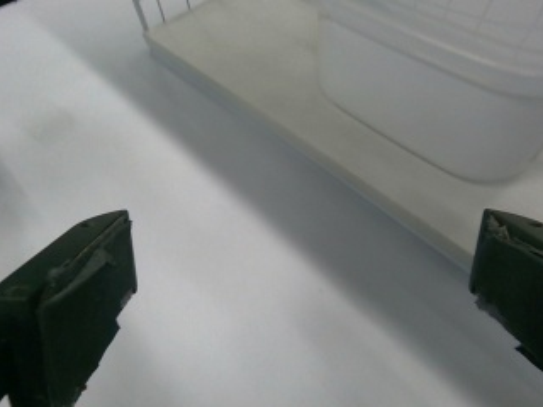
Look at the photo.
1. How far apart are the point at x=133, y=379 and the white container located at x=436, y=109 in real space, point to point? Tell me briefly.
16.8 cm
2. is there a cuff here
no
